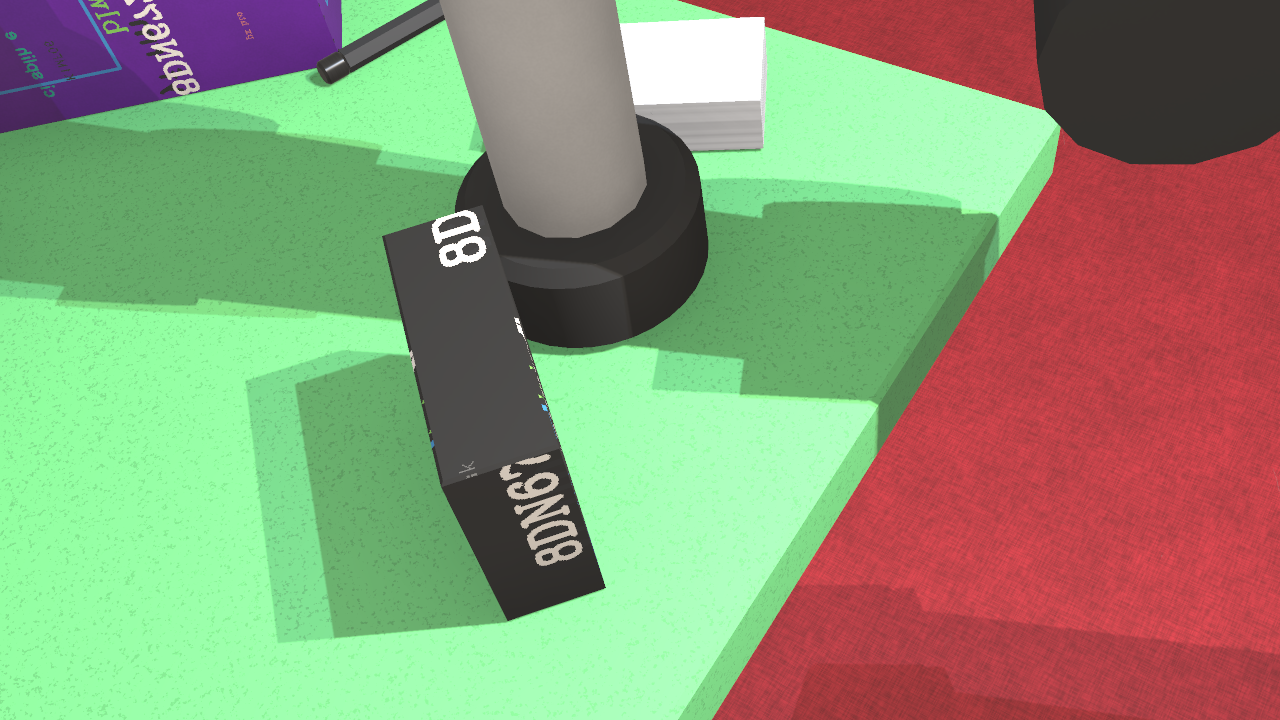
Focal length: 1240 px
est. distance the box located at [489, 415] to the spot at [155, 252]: 0.201 metres
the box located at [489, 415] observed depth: 0.274 metres
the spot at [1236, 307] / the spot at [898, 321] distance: 0.961 metres
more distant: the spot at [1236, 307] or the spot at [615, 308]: The spot at [1236, 307]
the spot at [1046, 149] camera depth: 0.403 metres
